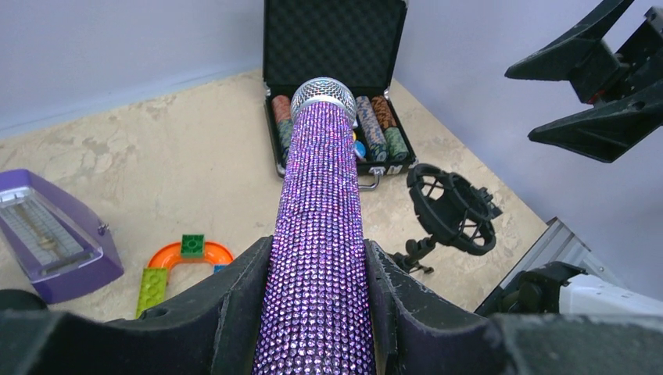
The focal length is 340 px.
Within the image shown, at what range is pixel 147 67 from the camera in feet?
2.17

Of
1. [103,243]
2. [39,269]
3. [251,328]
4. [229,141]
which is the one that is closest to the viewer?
[251,328]

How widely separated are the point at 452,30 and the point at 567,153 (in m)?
0.38

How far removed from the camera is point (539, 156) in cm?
74.8

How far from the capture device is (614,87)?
0.33m

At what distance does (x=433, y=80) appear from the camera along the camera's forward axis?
2.873 ft

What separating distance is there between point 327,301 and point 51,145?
682 mm

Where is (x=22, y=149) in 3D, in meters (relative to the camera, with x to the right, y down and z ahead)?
(-0.523, -0.068, 0.553)

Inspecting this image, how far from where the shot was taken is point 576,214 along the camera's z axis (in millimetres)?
741

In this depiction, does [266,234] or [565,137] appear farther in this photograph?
[266,234]

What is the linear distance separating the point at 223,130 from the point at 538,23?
2.146ft

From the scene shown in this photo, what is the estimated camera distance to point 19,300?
43.0cm

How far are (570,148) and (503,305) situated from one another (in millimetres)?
376

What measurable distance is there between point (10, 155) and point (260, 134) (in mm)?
409

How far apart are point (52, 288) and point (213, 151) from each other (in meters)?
0.32

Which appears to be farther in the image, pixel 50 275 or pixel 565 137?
pixel 50 275

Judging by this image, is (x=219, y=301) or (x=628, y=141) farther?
(x=628, y=141)

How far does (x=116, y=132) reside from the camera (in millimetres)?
616

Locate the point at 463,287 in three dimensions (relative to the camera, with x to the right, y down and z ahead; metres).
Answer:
(0.236, 0.182, 0.624)

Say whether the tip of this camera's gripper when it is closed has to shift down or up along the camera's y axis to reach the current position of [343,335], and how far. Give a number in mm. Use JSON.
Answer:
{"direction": "down", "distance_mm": 18}

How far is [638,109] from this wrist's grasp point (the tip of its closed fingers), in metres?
0.30

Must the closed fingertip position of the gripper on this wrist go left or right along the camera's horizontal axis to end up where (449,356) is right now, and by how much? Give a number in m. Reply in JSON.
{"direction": "right", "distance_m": 0.024}

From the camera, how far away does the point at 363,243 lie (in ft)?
0.43

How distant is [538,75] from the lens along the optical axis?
37.2 centimetres

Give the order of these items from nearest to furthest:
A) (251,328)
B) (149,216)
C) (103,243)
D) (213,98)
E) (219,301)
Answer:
(219,301) < (251,328) < (103,243) < (149,216) < (213,98)

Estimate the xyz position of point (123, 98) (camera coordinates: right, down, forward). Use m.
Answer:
(-0.421, -0.181, 0.658)

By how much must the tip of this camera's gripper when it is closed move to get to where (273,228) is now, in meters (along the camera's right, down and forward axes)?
(-0.104, 0.043, 0.442)
